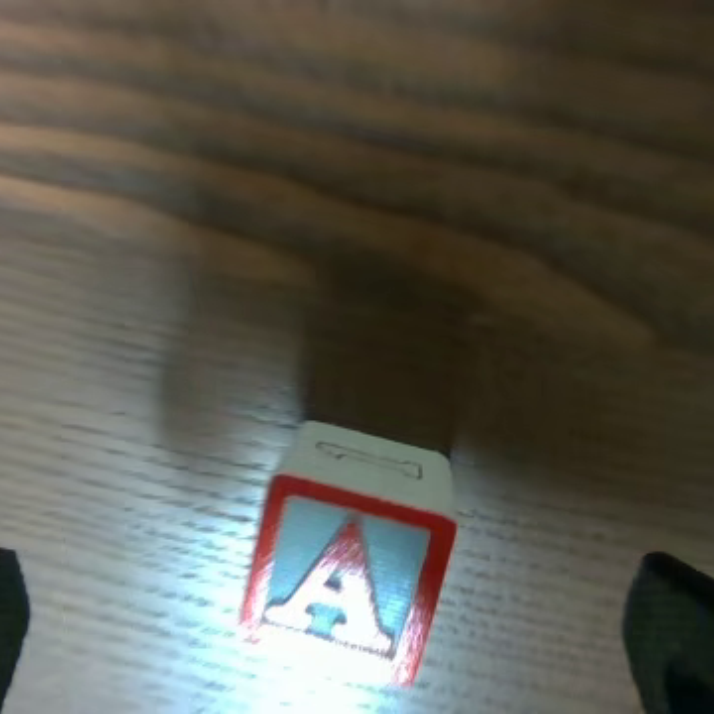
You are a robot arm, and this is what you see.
What would you say the width of the block @ column 357, row 532 is? Report lengths in centimetres. Round it. Reply in plain English.
=> Somewhere near 3 centimeters.
The block @ column 357, row 532 is how far from the camera? Report lengths in centimetres. Round it. Reply in plain English.
=> Around 10 centimeters.
So how long's the block @ column 357, row 532? Report lengths in centimetres. Round it. Reply in plain English.
=> Roughly 4 centimeters.
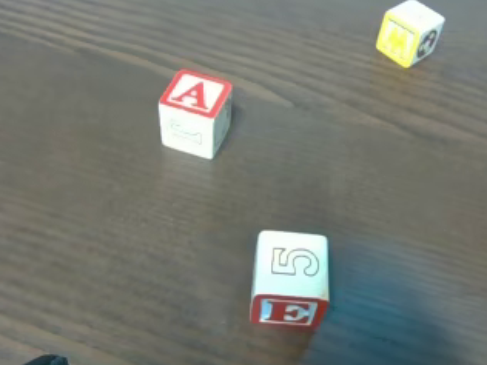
What would you say the width of the cube @ column 290, row 285 is? Report lengths in centimetres. Round it. Reply in plain English.
=> Somewhere near 3 centimeters.
The cube @ column 290, row 285 is how far from the camera? Report lengths in centimetres. Round it. Reply in plain English.
=> Around 20 centimeters.
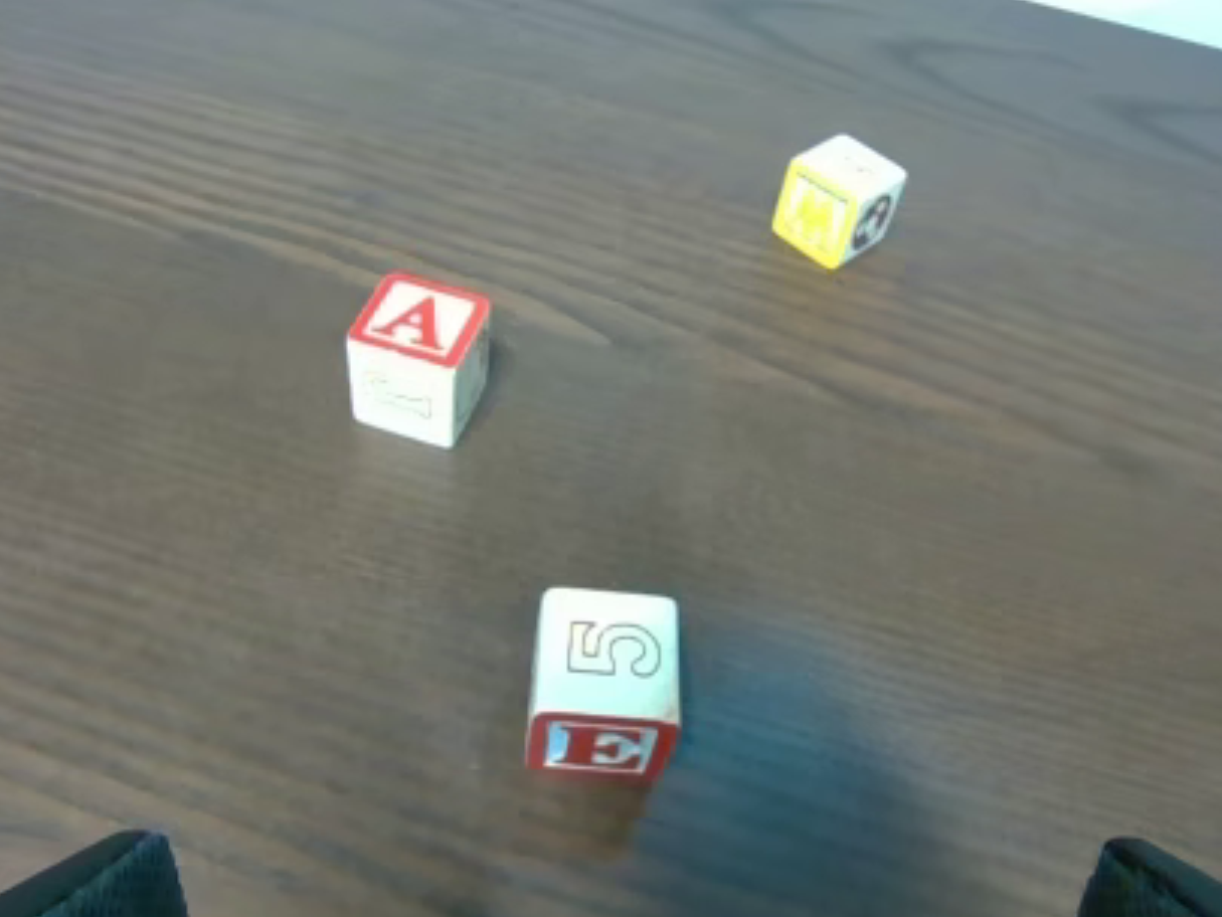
The cube @ column 417, row 339 is how far from the camera? Report lengths in centimetres. Round it. Reply in plain English.
=> Around 25 centimeters.
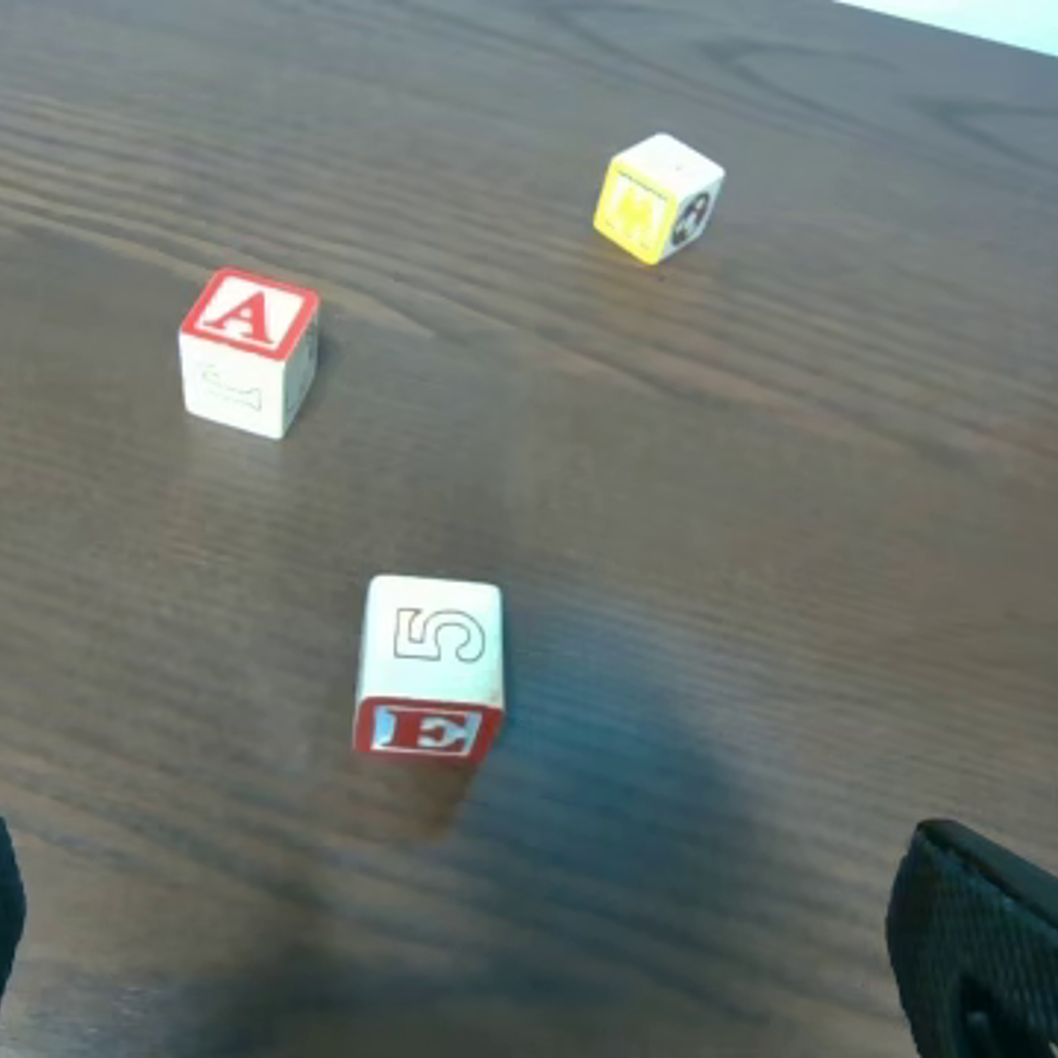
The cube @ column 430, row 680 is how far from the camera? Report lengths in centimetres. Round it. Reply in plain English.
=> Around 20 centimeters.
